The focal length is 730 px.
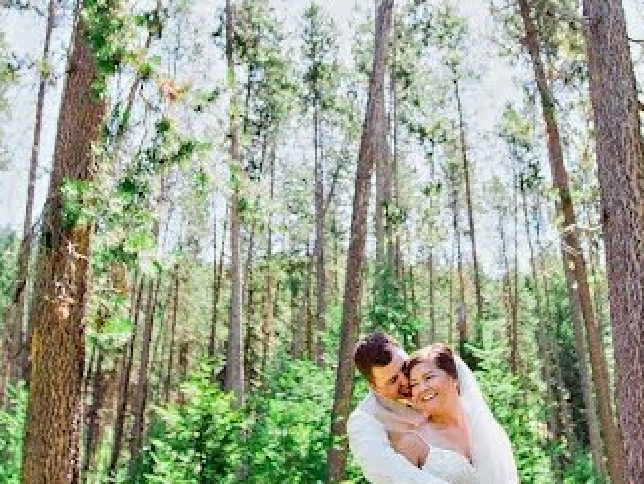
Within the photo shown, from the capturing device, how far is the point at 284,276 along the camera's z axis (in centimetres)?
3352

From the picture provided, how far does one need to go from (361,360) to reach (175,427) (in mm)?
7241

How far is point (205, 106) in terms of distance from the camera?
5.43 metres

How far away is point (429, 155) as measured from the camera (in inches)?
936

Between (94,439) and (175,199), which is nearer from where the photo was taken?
(175,199)

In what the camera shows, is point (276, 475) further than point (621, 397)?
Yes

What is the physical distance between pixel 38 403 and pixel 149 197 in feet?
5.03

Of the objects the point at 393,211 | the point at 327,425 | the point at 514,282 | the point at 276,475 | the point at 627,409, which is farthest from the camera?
the point at 514,282

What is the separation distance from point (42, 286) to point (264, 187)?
19.0 meters

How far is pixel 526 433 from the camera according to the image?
13.7 metres

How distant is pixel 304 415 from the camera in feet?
33.3

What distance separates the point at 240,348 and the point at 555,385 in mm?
21272

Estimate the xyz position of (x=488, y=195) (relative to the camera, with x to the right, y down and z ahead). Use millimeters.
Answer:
(7022, -2051, 29752)

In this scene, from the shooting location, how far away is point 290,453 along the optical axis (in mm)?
9028

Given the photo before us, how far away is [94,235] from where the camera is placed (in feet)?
17.2

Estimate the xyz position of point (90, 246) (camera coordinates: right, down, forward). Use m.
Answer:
(-1.57, -0.01, 5.26)

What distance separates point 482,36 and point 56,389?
14.5 m

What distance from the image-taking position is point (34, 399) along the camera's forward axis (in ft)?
17.5

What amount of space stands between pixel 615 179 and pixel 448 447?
1.97 metres

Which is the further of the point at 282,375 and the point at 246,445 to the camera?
the point at 282,375

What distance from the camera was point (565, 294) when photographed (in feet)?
103

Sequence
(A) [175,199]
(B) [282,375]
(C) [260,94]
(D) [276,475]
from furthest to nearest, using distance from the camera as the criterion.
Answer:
(C) [260,94], (B) [282,375], (D) [276,475], (A) [175,199]

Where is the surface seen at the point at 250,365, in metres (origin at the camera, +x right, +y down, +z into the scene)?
(-2.76, 4.87, 31.68)
